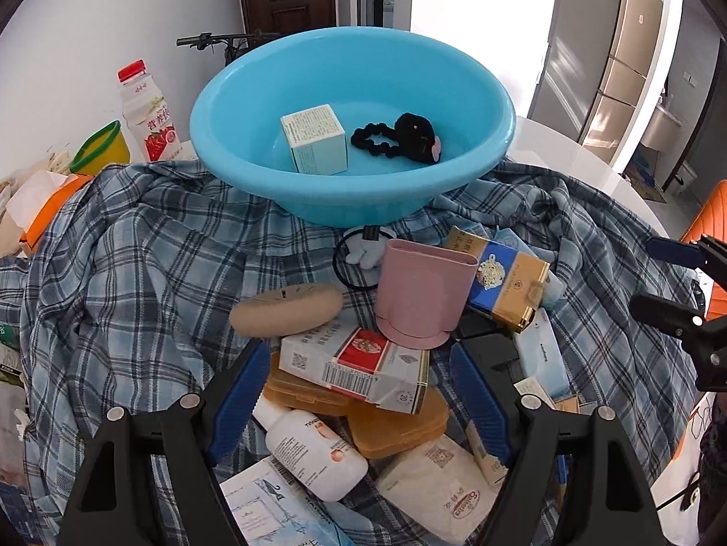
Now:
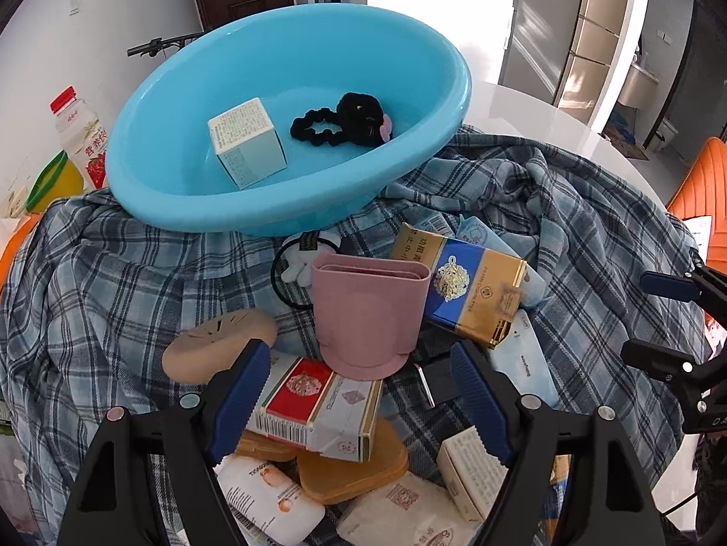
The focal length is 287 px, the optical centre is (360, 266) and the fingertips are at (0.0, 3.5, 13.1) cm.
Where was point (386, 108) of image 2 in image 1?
[437, 131]
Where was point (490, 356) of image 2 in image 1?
[515, 339]
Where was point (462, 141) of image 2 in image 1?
[499, 168]
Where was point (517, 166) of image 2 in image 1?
[544, 193]
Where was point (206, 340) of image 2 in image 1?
[273, 303]
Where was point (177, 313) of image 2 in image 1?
[238, 281]
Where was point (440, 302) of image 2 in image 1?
[480, 290]
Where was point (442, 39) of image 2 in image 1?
[491, 76]
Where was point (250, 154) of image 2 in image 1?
[319, 153]
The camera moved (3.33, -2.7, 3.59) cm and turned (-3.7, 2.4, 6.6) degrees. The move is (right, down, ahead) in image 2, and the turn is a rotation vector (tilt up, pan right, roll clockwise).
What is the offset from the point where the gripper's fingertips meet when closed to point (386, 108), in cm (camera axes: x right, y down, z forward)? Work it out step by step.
Match in image 1: (437, 131)
Lens distortion: too large to triangulate
Depth ≈ 28.1 cm
Right of the camera ≈ 2.9 cm
Down from the camera ≈ -17.3 cm
From the fingertips = (right, down, depth) − fingertips = (2.9, -17.3, 28.1) − (0.0, 3.5, 13.1) = (2.9, -20.8, 15.0) cm
Would the fingertips close on that exact spot? no
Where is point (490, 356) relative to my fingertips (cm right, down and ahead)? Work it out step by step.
Match in image 1: (515, 339)
Lens distortion: large, but it mostly cancels out here
Corrected for the turn = (515, 339) rotated by (3.7, -2.4, -6.6) degrees = (504, 301)
Shift in y = 301 − 356 = -55 px
Pixels from centre = 301 − 266 = 35 px
Depth = (focal length × move down − pixels from centre × move ahead) ÷ shift = (287 × (-2.7) − 35 × 3.59) ÷ (-55) = (-774.9 − 125.65) ÷ (-55) = -900.55 ÷ (-55) = 16.4 cm
Right of the camera ≈ 8.3 cm
Down from the camera ≈ 5.8 cm
From the fingertips = (right, down, depth) − fingertips = (8.3, 5.8, 16.4) − (0.0, 3.5, 13.1) = (8.3, 2.3, 3.3) cm
Would the fingertips close on that exact spot? no
